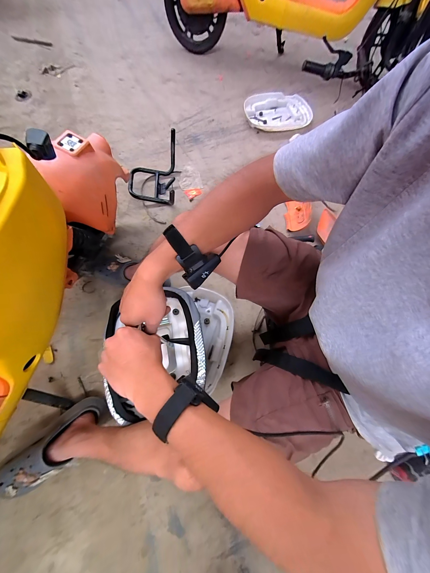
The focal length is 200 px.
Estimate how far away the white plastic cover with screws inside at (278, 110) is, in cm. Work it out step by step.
Edges: (244, 113), (312, 110)
Physical span ≈ 37.7 cm
Span in pixels = √((312 − 244)² + (113 − 110)²) = 68 px
Distance = focal length × physical span ÷ span in pixels = 200 × 37.7 ÷ 68 = 110.9 cm
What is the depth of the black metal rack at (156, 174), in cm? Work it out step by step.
Edges: (172, 127), (170, 206)
Physical span ≈ 34.1 cm
Span in pixels = √((172 − 170)² + (206 − 127)²) = 79 px
Distance = focal length × physical span ÷ span in pixels = 200 × 34.1 ÷ 79 = 86.3 cm
